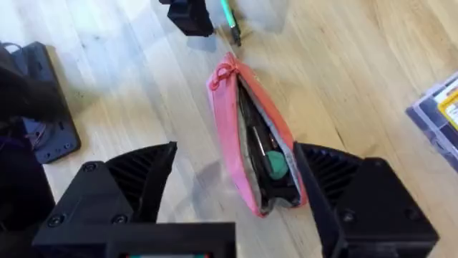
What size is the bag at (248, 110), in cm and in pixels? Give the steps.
True size ≈ 20.9 cm
Opposite edges: (235, 58), (272, 208)
Size in the image = √((272 − 235)² + (208 − 58)²) = 154 px
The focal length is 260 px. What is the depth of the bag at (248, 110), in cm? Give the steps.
Distance from the camera = focal length × true size / size in the image = 260 × 20.9 / 154 = 35.3 cm
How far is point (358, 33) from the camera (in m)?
0.42
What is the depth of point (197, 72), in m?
0.43
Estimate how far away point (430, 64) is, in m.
0.41
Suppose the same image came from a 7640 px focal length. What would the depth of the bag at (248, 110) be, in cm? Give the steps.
Distance from the camera = focal length × true size / size in the image = 7640 × 20.9 / 154 = 1036.9 cm
